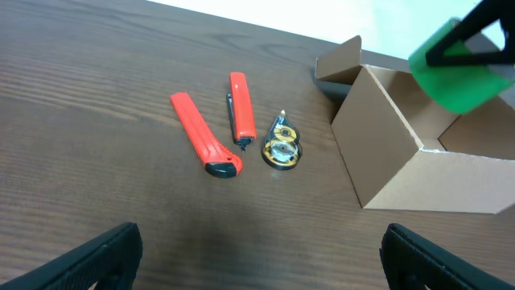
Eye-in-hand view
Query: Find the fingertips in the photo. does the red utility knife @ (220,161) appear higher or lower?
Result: higher
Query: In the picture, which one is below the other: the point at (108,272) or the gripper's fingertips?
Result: the point at (108,272)
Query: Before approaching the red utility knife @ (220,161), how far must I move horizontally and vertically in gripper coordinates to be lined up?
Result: 39 millimetres to the left, 60 millimetres down
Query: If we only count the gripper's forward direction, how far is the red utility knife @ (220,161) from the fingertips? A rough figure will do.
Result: 162 millimetres
